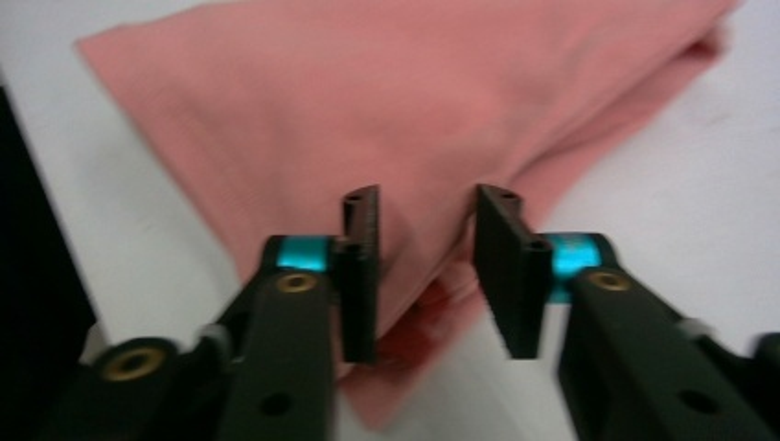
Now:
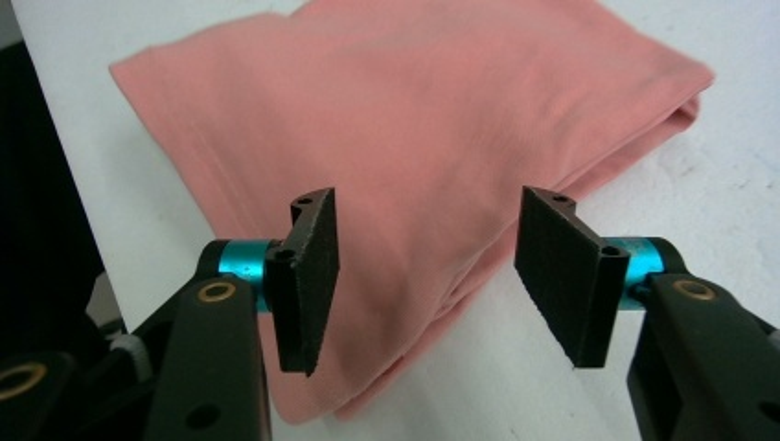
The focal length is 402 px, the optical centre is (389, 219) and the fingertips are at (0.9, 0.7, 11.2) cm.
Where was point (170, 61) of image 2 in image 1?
[147, 39]
